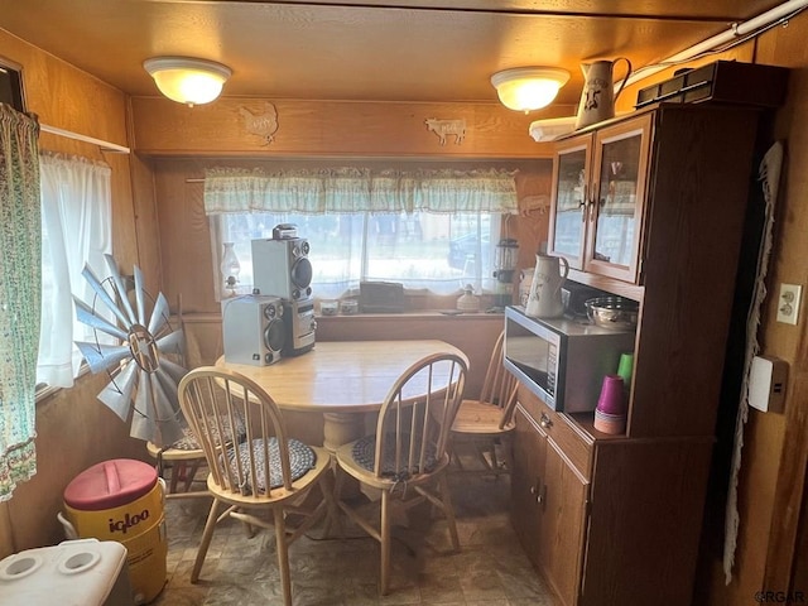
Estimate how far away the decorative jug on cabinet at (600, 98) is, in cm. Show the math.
Edge pixels: (597, 58), (597, 124)
True size ≈ 23.8 cm
Apparent size = 124 - 58 = 66 px
Focal length ≈ 500 px
Depth = focal length * true size / apparent size = 500 * 23.8 / 66 = 180.3 cm
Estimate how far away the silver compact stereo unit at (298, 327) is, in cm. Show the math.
Edge pixels: (299, 299), (299, 355)
True size ≈ 29.1 cm
Apparent size = 355 - 299 = 56 px
Depth = focal length * true size / apparent size = 500 * 29.1 / 56 = 259.8 cm
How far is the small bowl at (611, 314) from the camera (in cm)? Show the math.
Edge pixels: (585, 311), (638, 313)
True size ≈ 18.6 cm
Apparent size = sqrt((638 - 585)^2 + (313 - 311)^2) = 53 px
Depth = focal length * true size / apparent size = 500 * 18.6 / 53 = 175.5 cm
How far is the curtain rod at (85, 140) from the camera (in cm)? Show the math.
Edge pixels: (40, 127), (130, 152)
True size ≈ 40.2 cm
Apparent size = sqrt((130 - 40)^2 + (152 - 127)^2) = 93 px
Depth = focal length * true size / apparent size = 500 * 40.2 / 93 = 216.1 cm
